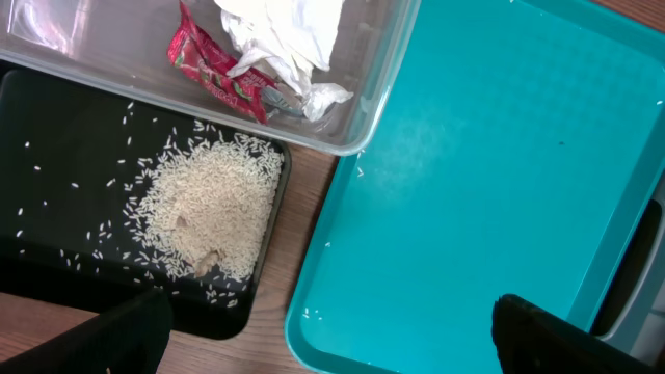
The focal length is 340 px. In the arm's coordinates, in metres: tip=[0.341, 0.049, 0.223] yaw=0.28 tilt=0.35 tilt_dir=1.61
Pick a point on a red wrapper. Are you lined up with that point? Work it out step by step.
Red wrapper: pixel (197, 56)
Spot straight below the gripper: (313, 196)
Gap right in the picture ≈ -0.088 m
Gap up in the picture ≈ 0.113 m
Picture right, in the arm's axes = (cos(yaw), sin(yaw)) = (cos(0.28), sin(0.28)) = (0.961, 0.276)
Picture up, in the arm's axes = (-sin(yaw), cos(yaw)) = (-0.276, 0.961)
Move = gap right · picture right + gap up · picture up = -0.088 · (0.961, 0.276) + 0.113 · (-0.276, 0.961) = (-0.116, 0.084) m
Target = tip + move = (0.341, 0.049) + (-0.116, 0.084) = (0.225, 0.133) m
Length of the move = √((-0.116)² + 0.084²) = 0.143 m
Lined up (within 0.02 m)? 0.143 ≥ 0.02, so no
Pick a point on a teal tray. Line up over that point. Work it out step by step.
Teal tray: pixel (485, 204)
Spot straight below the gripper: (313, 196)
Gap right in the picture ≈ 0.171 m
Gap up in the picture ≈ -0.007 m
Picture right, in the arm's axes = (cos(yaw), sin(yaw)) = (cos(0.28), sin(0.28)) = (0.961, 0.276)
Picture up, in the arm's axes = (-sin(yaw), cos(yaw)) = (-0.276, 0.961)
Move = gap right · picture right + gap up · picture up = 0.171 · (0.961, 0.276) + (-0.007) · (-0.276, 0.961) = (0.166, 0.040) m
Target = tip + move = (0.341, 0.049) + (0.166, 0.040) = (0.507, 0.089) m
Length of the move = √(0.166² + 0.040²) = 0.171 m
Lined up before the move (within 0.02 m)? 0.171 ≥ 0.02, so no
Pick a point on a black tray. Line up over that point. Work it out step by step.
Black tray: pixel (63, 115)
Spot straight below the gripper: (313, 196)
Gap right in the picture ≈ -0.221 m
Gap up in the picture ≈ 0.072 m
Picture right, in the arm's axes = (cos(yaw), sin(yaw)) = (cos(0.28), sin(0.28)) = (0.961, 0.276)
Picture up, in the arm's axes = (-sin(yaw), cos(yaw)) = (-0.276, 0.961)
Move = gap right · picture right + gap up · picture up = -0.221 · (0.961, 0.276) + 0.072 · (-0.276, 0.961) = (-0.232, 0.008) m
Target = tip + move = (0.341, 0.049) + (-0.232, 0.008) = (0.109, 0.057) m
Length of the move = √((-0.232)² + 0.008²) = 0.232 m
Lined up before the move (within 0.02 m)? 0.232 ≥ 0.02, so no
